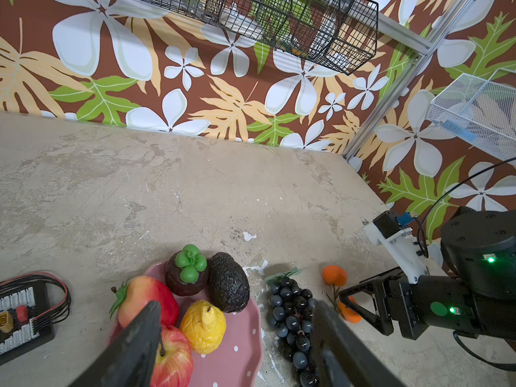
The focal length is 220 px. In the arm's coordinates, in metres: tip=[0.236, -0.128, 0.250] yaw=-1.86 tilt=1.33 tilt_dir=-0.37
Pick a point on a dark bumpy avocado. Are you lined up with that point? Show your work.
Dark bumpy avocado: at (228, 289)
Going straight down, the gripper lands: below the image
Offset right in the image ≈ 0.049 m
Offset up in the image ≈ 0.100 m
Image right, in the arm's axes = (cos(yaw), sin(yaw)) = (cos(-1.86), sin(-1.86)) = (-0.285, -0.958)
Image up, in the arm's axes = (-sin(yaw), cos(yaw)) = (0.958, -0.285)
Move = offset right × image right + offset up × image up = 0.049 × (-0.285, -0.958) + 0.100 × (0.958, -0.285) = (0.082, -0.075) m
Goal = tip + move = (0.236, -0.128) + (0.082, -0.075) = (0.318, -0.203) m
Length of the move = √(0.082² + (-0.075)²) = 0.111 m
Lined up (within 0.02 m)? 0.111 ≥ 0.02, so no
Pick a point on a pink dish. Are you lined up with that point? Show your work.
Pink dish: at (228, 367)
Going straight down, the gripper lands: below the image
Offset right in the image ≈ 0.069 m
Offset up in the image ≈ 0.032 m
Image right, in the arm's axes = (cos(yaw), sin(yaw)) = (cos(-1.86), sin(-1.86)) = (-0.285, -0.958)
Image up, in the arm's axes = (-sin(yaw), cos(yaw)) = (0.958, -0.285)
Move = offset right × image right + offset up × image up = 0.069 × (-0.285, -0.958) + 0.032 × (0.958, -0.285) = (0.011, -0.075) m
Goal = tip + move = (0.236, -0.128) + (0.011, -0.075) = (0.247, -0.203) m
Length of the move = √(0.011² + (-0.075)²) = 0.076 m
Lined up (within 0.02 m)? 0.076 ≥ 0.02, so no
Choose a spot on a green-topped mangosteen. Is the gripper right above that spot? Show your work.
Green-topped mangosteen: at (187, 270)
Going straight down, the gripper lands: below the image
Offset right in the image ≈ -0.009 m
Offset up in the image ≈ 0.112 m
Image right, in the arm's axes = (cos(yaw), sin(yaw)) = (cos(-1.86), sin(-1.86)) = (-0.285, -0.958)
Image up, in the arm's axes = (-sin(yaw), cos(yaw)) = (0.958, -0.285)
Move = offset right × image right + offset up × image up = -0.009 × (-0.285, -0.958) + 0.112 × (0.958, -0.285) = (0.110, -0.023) m
Goal = tip + move = (0.236, -0.128) + (0.110, -0.023) = (0.346, -0.151) m
Length of the move = √(0.110² + (-0.023)²) = 0.112 m
Lined up (within 0.02 m)? 0.112 ≥ 0.02, so no
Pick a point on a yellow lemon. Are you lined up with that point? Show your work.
Yellow lemon: at (202, 325)
Going straight down, the gripper lands: below the image
Offset right in the image ≈ 0.020 m
Offset up in the image ≈ 0.056 m
Image right, in the arm's axes = (cos(yaw), sin(yaw)) = (cos(-1.86), sin(-1.86)) = (-0.285, -0.958)
Image up, in the arm's axes = (-sin(yaw), cos(yaw)) = (0.958, -0.285)
Move = offset right × image right + offset up × image up = 0.020 × (-0.285, -0.958) + 0.056 × (0.958, -0.285) = (0.048, -0.035) m
Goal = tip + move = (0.236, -0.128) + (0.048, -0.035) = (0.284, -0.163) m
Length of the move = √(0.048² + (-0.035)²) = 0.059 m
Lined up (within 0.02 m)? 0.059 ≥ 0.02, so no
